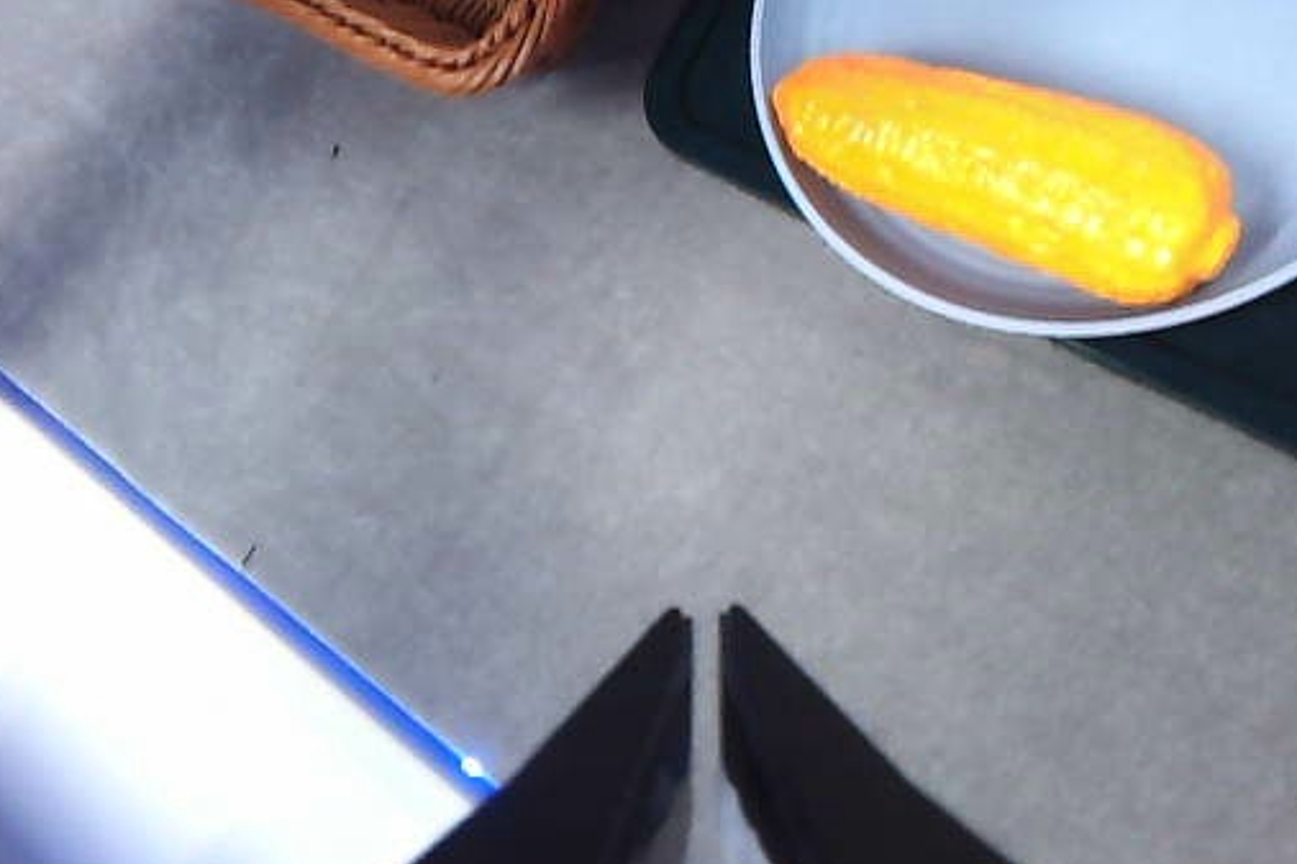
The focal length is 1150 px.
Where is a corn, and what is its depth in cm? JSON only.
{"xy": [1011, 173], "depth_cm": 30.7}
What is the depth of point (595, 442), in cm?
38.6
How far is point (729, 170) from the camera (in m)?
0.387
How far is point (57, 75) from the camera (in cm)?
52.5
